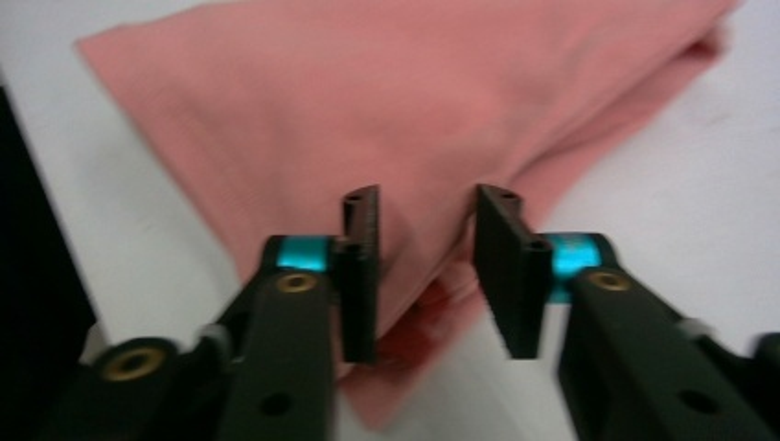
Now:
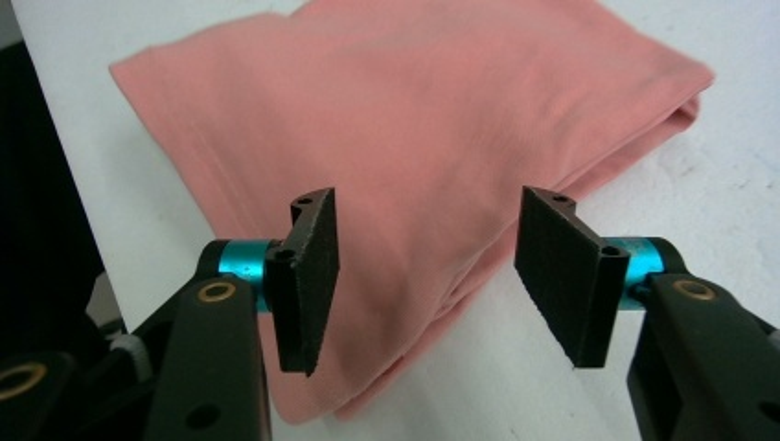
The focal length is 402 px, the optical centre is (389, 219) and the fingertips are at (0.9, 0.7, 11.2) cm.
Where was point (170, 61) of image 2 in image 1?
[147, 39]
